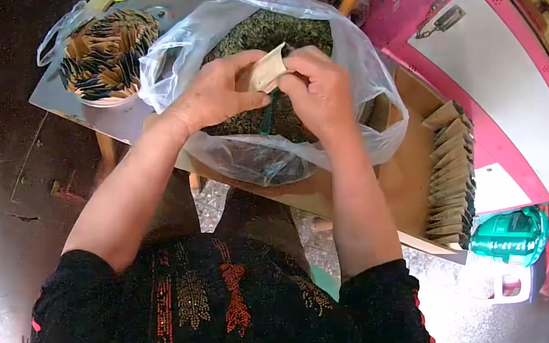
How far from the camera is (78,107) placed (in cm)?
38.2

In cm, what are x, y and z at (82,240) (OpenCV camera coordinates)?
(-19.1, 7.0, 22.1)

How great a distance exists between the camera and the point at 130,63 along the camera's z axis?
0.321 meters

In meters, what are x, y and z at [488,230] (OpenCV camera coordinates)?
(1.405, 0.376, 1.362)

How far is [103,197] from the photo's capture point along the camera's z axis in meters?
0.240

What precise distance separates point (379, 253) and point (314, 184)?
175 mm

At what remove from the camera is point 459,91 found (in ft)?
2.316

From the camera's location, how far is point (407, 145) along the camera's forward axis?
577 millimetres

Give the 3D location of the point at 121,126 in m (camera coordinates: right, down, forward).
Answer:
(-0.256, -0.077, 0.410)

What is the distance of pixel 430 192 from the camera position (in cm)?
57.3

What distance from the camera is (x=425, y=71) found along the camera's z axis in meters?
0.657

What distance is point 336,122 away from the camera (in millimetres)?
282

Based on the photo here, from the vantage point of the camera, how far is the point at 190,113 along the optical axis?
272 mm
